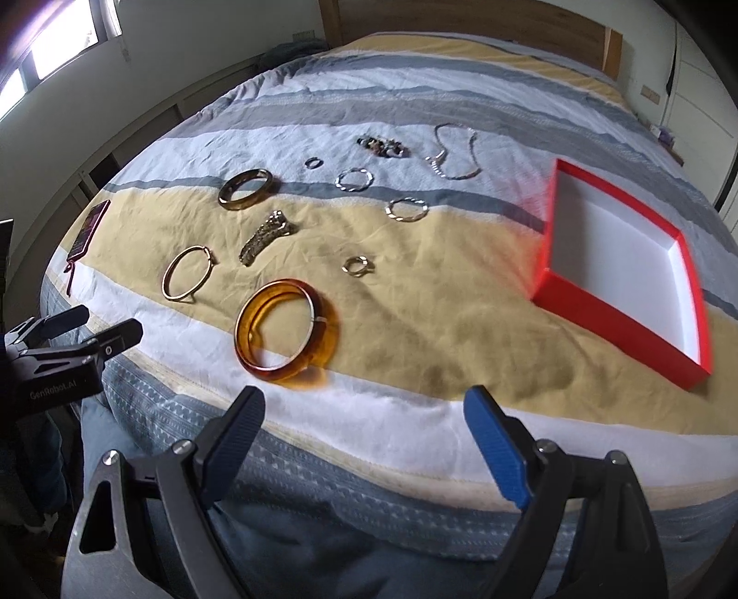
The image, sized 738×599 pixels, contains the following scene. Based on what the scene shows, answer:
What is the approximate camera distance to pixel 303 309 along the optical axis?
202 millimetres

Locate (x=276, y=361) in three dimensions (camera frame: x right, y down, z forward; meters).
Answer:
(-0.061, 0.035, 0.186)

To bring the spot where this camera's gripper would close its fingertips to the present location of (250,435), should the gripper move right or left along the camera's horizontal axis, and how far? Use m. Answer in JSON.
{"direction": "left", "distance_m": 0.043}

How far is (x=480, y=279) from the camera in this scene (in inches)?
7.73

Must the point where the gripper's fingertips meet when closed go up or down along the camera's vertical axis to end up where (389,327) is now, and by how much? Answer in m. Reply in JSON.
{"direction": "up", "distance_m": 0.025}

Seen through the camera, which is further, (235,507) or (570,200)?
(570,200)

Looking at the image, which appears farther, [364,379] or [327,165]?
[327,165]

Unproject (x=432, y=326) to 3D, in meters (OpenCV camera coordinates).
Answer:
(0.045, 0.011, 0.185)

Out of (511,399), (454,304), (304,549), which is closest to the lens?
(304,549)

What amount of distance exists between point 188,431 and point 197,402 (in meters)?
0.023

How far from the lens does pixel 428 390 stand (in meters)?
0.164

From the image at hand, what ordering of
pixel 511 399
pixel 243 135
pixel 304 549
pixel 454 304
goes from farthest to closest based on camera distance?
pixel 243 135
pixel 454 304
pixel 511 399
pixel 304 549

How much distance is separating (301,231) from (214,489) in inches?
8.97

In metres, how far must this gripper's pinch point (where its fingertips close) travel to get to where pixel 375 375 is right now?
0.043

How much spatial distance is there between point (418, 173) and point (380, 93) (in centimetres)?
38.2

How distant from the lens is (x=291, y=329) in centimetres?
19.6

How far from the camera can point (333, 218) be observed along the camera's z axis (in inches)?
10.21

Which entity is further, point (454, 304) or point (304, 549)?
point (454, 304)

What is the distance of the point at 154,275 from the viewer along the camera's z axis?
254 millimetres

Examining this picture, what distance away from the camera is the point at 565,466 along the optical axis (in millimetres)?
55

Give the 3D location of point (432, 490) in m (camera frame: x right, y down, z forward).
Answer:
(0.037, 0.098, 0.128)

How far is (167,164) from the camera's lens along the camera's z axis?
1.321ft

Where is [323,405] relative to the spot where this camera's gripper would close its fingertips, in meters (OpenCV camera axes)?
(-0.027, 0.022, 0.037)

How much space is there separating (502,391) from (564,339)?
62 millimetres

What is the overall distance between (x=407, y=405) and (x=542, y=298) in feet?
0.392

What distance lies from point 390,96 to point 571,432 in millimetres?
620

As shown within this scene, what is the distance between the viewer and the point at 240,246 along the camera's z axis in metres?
0.257
